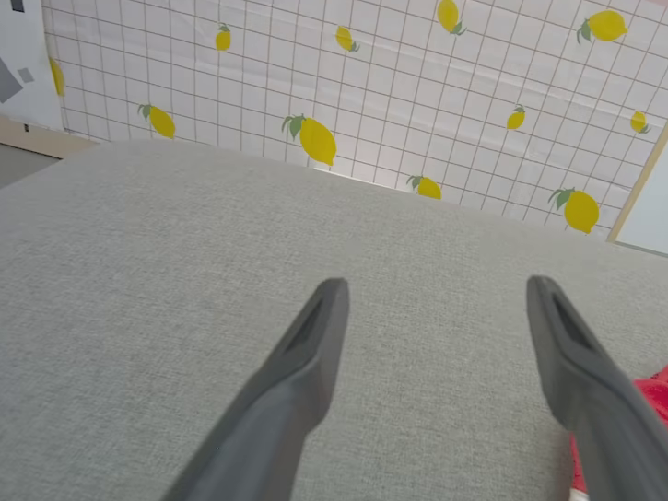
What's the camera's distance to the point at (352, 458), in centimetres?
20.0 centimetres

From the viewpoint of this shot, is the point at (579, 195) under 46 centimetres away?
no

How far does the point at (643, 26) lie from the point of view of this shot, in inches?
27.4 inches

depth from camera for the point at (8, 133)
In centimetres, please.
113.9 centimetres

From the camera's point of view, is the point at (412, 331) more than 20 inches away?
no

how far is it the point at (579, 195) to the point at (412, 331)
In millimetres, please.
779 millimetres

